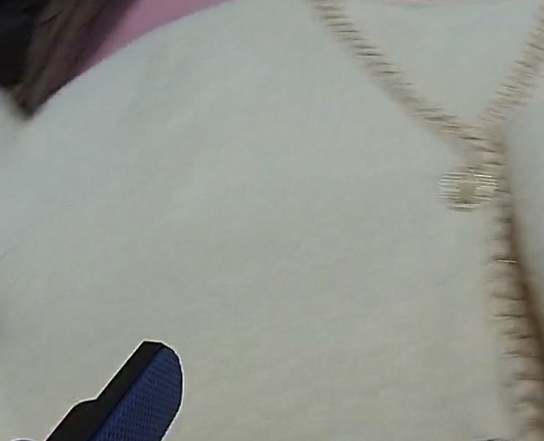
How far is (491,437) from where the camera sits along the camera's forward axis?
0.148 metres

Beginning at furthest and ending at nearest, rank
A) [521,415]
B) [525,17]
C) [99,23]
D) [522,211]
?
[99,23], [525,17], [522,211], [521,415]

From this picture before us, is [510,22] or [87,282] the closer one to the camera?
[87,282]

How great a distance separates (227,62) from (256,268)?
136 mm

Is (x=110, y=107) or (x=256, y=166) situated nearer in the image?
(x=256, y=166)

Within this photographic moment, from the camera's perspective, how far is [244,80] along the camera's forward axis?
0.275m

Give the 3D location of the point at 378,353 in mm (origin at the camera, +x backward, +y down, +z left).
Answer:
(-176, 48, -37)

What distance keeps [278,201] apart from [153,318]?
0.073m

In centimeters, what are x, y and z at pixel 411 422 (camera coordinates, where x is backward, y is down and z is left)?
(-15.9, 6.8, -4.4)

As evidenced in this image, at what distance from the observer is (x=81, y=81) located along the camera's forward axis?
31.5 cm

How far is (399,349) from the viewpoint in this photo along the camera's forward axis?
17.5 centimetres

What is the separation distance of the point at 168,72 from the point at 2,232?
0.431ft

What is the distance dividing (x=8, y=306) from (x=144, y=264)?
0.075 meters

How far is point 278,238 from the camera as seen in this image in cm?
21.3

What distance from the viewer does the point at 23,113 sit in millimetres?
328

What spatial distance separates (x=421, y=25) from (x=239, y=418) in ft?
0.793

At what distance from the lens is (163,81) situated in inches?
11.40

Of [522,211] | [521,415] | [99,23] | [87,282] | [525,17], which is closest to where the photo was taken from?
[521,415]

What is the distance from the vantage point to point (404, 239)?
0.201m

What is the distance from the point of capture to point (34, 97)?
347 mm

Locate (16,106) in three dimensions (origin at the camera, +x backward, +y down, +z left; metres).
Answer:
(-0.336, -0.079, 0.191)

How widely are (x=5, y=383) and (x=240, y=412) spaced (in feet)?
0.376

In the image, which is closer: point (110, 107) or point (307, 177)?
point (307, 177)
